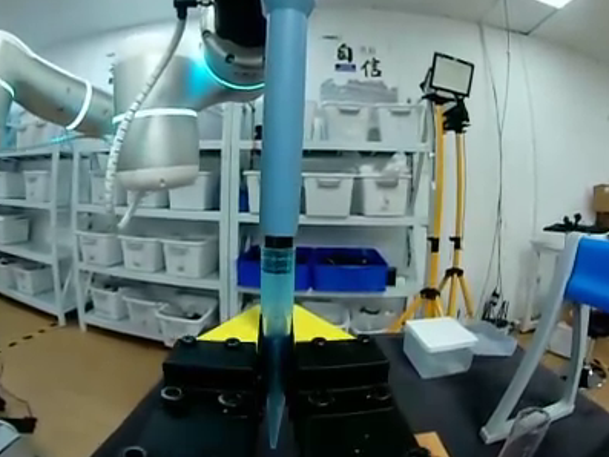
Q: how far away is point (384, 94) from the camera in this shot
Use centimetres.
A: Approximately 224.6 centimetres.
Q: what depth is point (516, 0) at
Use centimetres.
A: Depth: 170.2 centimetres.
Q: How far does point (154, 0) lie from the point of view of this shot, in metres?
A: Roughly 1.927 metres.
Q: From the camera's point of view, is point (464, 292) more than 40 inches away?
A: yes
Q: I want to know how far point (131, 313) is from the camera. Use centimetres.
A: 191.1 centimetres.
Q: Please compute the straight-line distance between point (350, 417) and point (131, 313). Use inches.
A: 88.3 inches
